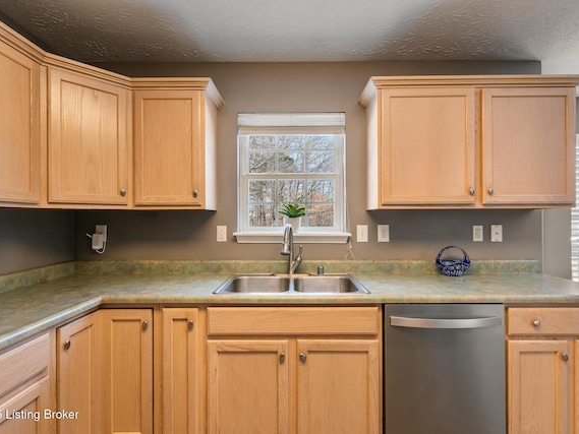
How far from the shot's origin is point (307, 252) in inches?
88.5

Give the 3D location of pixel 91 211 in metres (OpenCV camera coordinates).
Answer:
(-1.40, -0.04, 2.24)

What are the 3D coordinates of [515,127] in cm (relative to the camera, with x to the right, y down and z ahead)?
(134, -53, 188)

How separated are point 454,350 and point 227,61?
226 centimetres

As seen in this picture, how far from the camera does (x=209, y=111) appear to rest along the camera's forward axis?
203 cm

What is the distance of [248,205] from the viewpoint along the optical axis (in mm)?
2340

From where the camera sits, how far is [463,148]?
1.88 metres

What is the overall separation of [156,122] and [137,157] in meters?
0.24

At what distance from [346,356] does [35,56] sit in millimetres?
2089

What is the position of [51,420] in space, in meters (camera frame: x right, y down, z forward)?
(-0.94, 0.81, 1.25)

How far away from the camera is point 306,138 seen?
2.35m

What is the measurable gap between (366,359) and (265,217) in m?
1.20

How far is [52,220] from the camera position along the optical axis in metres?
2.04

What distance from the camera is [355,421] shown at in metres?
1.55

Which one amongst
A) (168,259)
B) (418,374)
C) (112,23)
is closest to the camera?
(418,374)

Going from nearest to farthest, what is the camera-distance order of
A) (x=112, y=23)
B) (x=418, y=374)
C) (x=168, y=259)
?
(x=418, y=374)
(x=112, y=23)
(x=168, y=259)

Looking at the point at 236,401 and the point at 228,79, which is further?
the point at 228,79

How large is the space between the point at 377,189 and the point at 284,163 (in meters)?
0.76

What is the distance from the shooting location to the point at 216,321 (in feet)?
5.12

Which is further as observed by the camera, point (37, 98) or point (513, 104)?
point (513, 104)

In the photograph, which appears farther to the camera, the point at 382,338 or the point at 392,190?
the point at 392,190

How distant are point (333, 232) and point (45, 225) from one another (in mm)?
1865

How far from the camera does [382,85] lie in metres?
1.89
